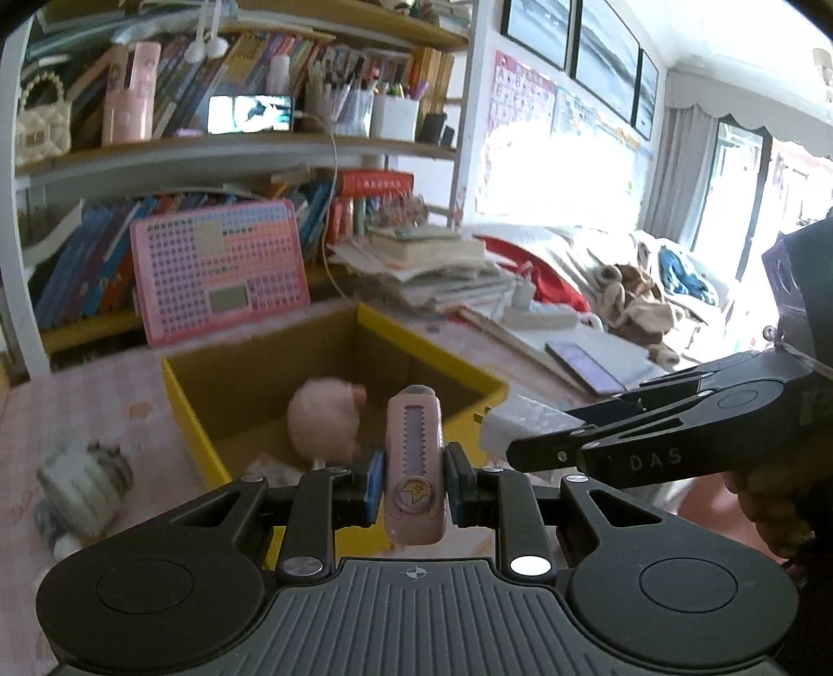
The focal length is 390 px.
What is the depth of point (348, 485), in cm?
10.4
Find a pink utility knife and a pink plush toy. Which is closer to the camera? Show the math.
Pink utility knife: pixel (414, 468), depth: about 13.4 cm
Pink plush toy: pixel (322, 421), depth: about 34.3 cm
Depths: 13.4 < 34.3
Closer: pink utility knife
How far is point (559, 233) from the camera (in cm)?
161.3
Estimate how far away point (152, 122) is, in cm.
44.6
